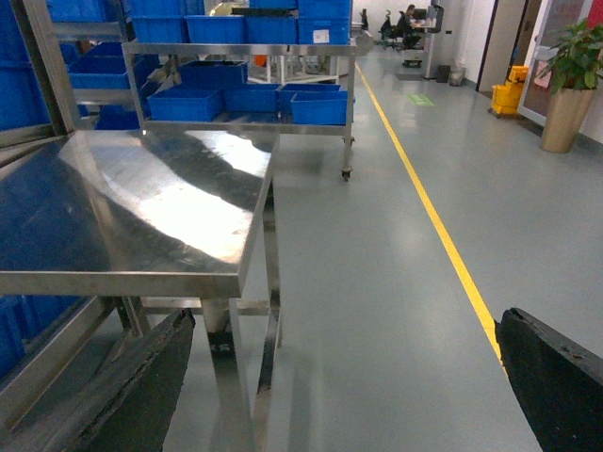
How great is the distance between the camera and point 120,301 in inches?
50.16

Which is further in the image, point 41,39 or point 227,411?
point 41,39

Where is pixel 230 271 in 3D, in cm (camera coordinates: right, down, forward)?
(-9.6, 4.7, 47.0)

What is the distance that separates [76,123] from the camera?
102.3 centimetres

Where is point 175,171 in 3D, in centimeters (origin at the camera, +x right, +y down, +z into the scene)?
(-26.8, -12.7, 76.8)

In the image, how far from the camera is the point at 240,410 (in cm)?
63.1

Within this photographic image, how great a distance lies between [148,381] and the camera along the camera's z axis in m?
0.07

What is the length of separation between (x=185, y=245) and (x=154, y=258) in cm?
4.4

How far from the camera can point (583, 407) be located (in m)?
0.07

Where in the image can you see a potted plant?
(565, 85)

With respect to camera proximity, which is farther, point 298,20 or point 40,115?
point 298,20

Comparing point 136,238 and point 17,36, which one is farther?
point 17,36

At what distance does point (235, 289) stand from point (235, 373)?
18.0 centimetres

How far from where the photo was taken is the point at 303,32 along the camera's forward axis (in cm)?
245.5

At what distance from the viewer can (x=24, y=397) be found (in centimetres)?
83.4

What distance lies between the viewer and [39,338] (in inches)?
34.68

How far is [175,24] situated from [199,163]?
204.2 centimetres
